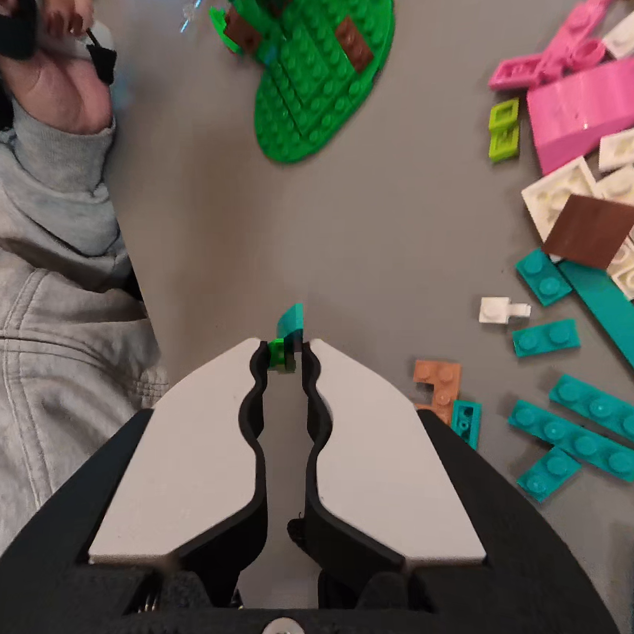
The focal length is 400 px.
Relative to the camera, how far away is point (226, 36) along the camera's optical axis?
20.3 centimetres

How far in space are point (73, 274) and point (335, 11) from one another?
0.343m

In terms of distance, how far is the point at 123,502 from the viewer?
0.066m

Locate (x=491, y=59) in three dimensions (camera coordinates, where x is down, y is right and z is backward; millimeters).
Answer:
(-82, 56, -149)

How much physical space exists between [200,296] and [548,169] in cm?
18.1

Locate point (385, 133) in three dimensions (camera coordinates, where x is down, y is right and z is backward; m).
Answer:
(-0.070, 0.026, -0.171)

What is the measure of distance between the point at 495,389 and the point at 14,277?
0.345m

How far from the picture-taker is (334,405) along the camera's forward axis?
0.095 meters

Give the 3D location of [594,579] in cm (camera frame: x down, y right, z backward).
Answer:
(7.4, 7.6, -10.7)

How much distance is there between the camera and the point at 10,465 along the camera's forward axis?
20.1 centimetres

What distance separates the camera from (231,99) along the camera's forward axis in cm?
23.9

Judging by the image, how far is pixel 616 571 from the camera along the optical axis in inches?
4.13

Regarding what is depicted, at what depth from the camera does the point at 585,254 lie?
0.114m

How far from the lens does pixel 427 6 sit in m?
0.167

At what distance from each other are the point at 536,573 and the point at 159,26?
0.371 m

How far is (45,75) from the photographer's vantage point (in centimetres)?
27.0
